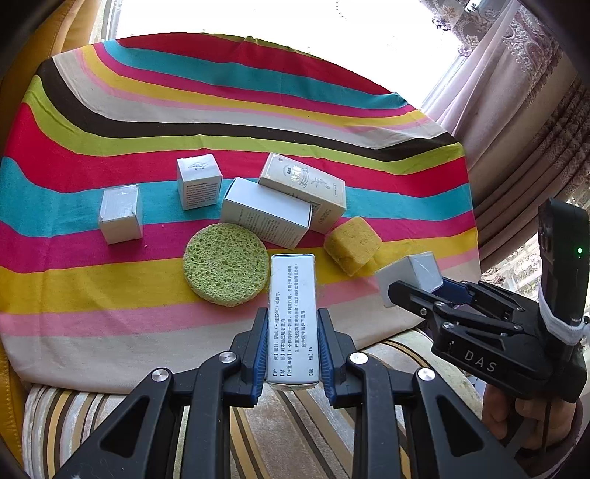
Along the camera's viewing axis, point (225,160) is 281 millimetres out.
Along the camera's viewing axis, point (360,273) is 258 millimetres out.
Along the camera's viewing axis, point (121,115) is 241 millimetres out.
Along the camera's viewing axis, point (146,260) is 179 millimetres out.
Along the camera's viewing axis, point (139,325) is 150 millimetres out.
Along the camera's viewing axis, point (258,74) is 403 millimetres out.
